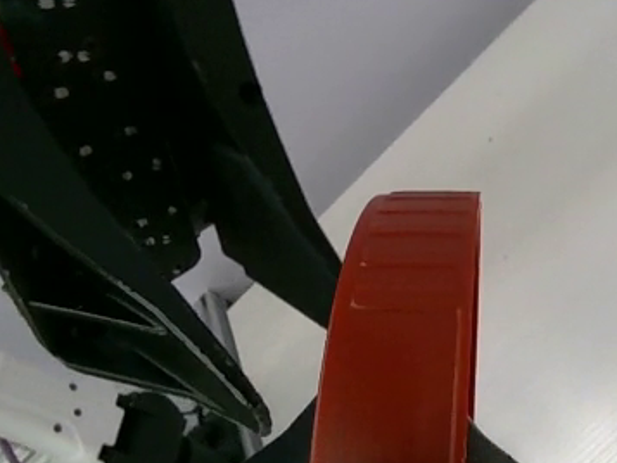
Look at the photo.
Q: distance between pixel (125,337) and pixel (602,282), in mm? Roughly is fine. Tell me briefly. Around 393mm.
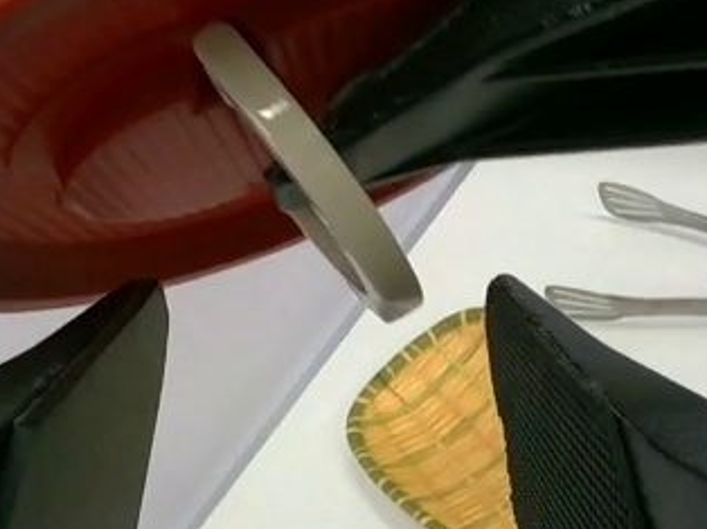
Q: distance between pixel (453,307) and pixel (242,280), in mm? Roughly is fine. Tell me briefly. Around 190mm.
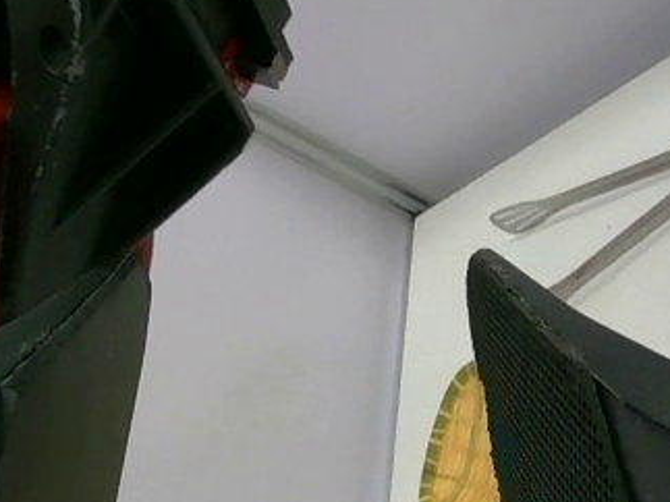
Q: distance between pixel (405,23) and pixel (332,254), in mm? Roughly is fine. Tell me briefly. Around 283mm.
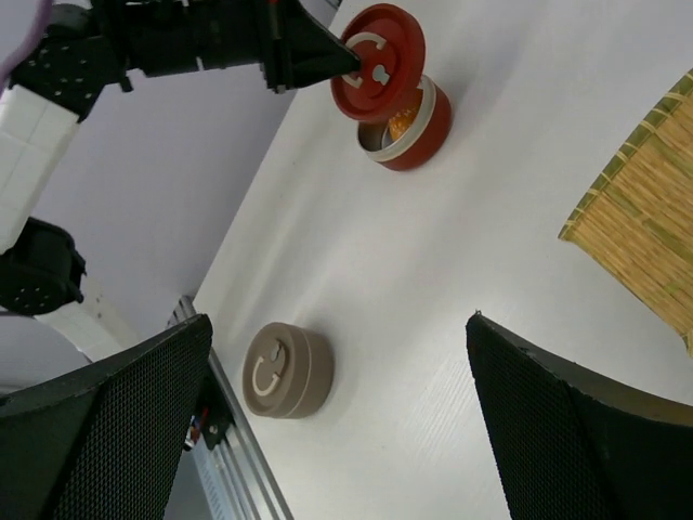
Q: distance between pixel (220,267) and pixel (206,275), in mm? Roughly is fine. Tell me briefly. Around 132mm.
